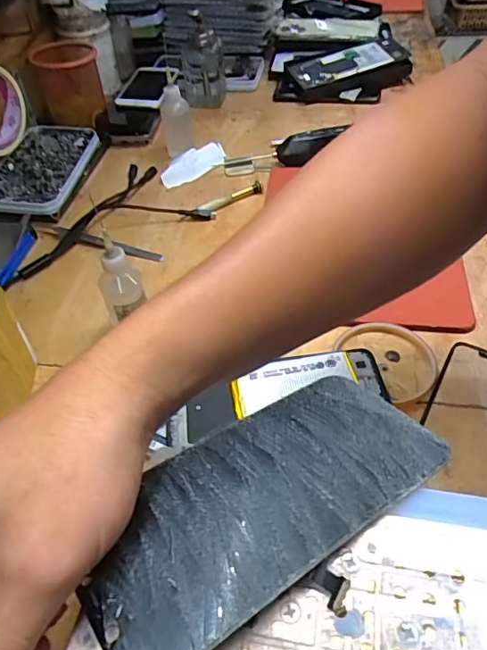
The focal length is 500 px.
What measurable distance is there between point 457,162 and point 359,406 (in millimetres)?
128

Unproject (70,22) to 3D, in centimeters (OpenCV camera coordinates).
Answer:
(-22.4, -38.9, 64.5)

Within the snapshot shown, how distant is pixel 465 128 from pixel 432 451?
0.154m

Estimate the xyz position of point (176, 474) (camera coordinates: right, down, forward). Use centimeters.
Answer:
(-2.9, 6.4, 21.4)

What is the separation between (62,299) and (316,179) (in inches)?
12.65

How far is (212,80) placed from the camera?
757mm

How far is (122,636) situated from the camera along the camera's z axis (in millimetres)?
162

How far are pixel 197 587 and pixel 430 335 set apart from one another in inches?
12.89

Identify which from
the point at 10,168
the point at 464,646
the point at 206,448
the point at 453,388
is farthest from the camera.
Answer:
the point at 10,168

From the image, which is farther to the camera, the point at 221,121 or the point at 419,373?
the point at 221,121

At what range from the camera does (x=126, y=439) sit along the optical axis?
7.23 inches

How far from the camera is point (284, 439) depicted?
230mm

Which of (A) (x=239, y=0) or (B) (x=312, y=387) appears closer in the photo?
(B) (x=312, y=387)

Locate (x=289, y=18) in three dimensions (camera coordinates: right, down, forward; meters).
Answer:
(0.078, -0.518, 0.849)

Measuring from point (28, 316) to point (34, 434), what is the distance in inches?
12.79

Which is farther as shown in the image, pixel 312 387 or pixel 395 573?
pixel 312 387

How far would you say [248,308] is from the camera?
218 mm

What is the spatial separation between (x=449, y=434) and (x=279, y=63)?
661 mm

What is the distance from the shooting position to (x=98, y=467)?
0.558ft

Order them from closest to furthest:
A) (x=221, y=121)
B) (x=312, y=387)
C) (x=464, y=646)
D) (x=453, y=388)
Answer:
(x=464, y=646) < (x=312, y=387) < (x=453, y=388) < (x=221, y=121)

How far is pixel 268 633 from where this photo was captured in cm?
17.5

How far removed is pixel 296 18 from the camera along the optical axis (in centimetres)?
84.5

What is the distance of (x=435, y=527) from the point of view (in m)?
0.196
